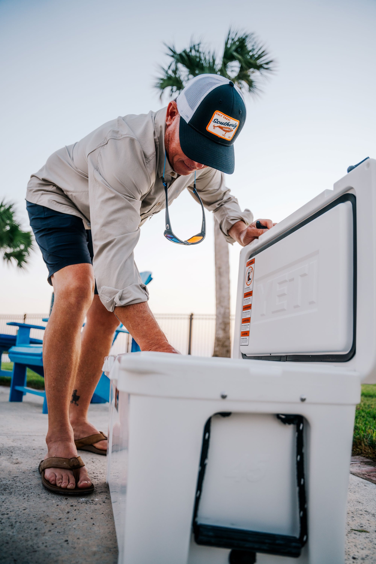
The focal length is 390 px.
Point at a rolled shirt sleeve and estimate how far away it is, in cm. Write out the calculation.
Location: (117, 219)
Edge pixels: (115, 138), (117, 305)
Span in pixels = sqrt((117 - 115)^2 + (305 - 138)^2) = 167 px
Actual span: about 39.7 cm
Depth = focal length * actual span / span in pixels = 390 * 39.7 / 167 = 92.7 cm
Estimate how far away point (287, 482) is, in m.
0.594
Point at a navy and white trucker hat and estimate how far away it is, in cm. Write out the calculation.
Location: (210, 120)
Edge pixels: (209, 74), (213, 168)
Span in pixels = sqrt((213 - 209)^2 + (168 - 74)^2) = 94 px
Actual span: about 24.3 cm
Depth = focal length * actual span / span in pixels = 390 * 24.3 / 94 = 100.8 cm
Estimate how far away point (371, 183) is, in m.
0.727
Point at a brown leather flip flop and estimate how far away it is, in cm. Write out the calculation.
Location: (66, 466)
Edge pixels: (40, 460), (93, 491)
Span in pixels = sqrt((93 - 40)^2 + (491 - 460)^2) = 61 px
Actual span: about 14.6 cm
Depth = focal length * actual span / span in pixels = 390 * 14.6 / 61 = 93.3 cm
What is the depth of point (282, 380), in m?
0.581
